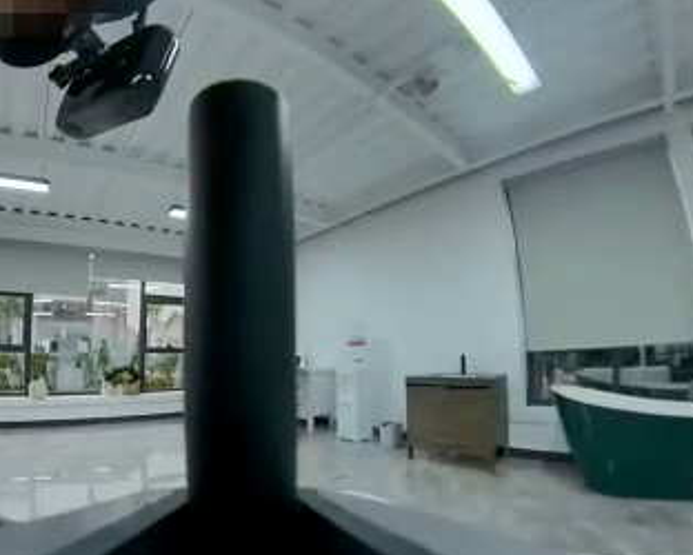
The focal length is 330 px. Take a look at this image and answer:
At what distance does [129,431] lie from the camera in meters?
3.31

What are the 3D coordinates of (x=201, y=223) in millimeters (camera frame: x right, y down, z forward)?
(-38, -15, 84)

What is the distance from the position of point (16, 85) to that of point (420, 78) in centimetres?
277.1

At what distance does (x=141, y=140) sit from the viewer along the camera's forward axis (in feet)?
8.54

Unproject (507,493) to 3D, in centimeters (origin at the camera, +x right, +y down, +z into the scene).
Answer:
(119.2, 141.7, 204.9)

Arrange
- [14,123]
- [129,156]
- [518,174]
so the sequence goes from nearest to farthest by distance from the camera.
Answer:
[14,123] < [129,156] < [518,174]

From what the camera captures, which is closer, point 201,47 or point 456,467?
point 201,47

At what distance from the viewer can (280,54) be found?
6.790 ft

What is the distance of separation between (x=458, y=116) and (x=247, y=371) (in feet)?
11.04

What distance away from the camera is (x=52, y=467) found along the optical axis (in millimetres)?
1848

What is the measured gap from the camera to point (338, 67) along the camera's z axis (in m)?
2.04

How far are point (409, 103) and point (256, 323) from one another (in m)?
2.97

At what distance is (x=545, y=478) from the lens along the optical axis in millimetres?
2240

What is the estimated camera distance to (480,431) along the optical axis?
259.4 centimetres

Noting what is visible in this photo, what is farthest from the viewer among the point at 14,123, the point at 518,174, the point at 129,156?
the point at 518,174

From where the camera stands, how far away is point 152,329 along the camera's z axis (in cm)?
453.2

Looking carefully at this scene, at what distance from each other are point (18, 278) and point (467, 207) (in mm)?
5629

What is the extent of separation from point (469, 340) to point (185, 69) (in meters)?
3.34

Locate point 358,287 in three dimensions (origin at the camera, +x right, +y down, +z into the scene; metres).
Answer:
(0.158, 0.122, 4.304)

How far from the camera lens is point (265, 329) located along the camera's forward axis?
0.08m

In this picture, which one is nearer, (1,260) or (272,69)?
(272,69)

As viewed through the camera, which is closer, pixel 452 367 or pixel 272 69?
pixel 272 69

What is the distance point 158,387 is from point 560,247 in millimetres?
5379
